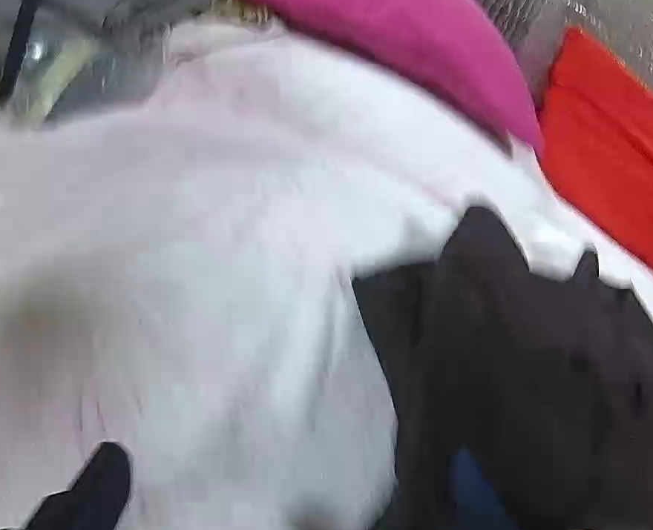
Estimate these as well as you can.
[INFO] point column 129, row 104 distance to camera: 0.384 meters
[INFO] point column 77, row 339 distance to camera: 0.213 meters
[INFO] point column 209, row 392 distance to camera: 0.218 meters
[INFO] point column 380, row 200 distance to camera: 0.420 meters
